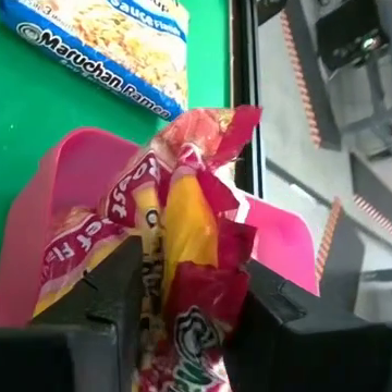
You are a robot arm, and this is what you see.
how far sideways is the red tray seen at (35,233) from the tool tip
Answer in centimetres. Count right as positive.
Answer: -5.1
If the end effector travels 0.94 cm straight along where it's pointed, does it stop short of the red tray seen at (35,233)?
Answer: Yes.
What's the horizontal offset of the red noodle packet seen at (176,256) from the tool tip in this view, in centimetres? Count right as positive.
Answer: -0.3
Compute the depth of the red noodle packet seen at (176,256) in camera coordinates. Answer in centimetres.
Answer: 8.4
